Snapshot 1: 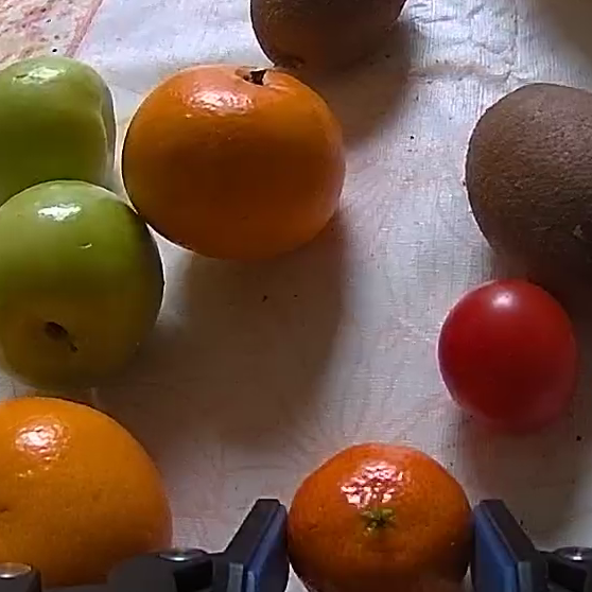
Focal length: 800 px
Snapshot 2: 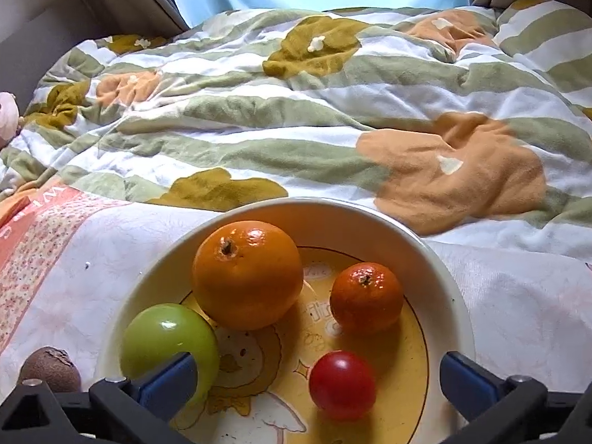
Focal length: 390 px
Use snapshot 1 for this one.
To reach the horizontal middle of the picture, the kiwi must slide left.
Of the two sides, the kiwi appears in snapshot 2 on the left.
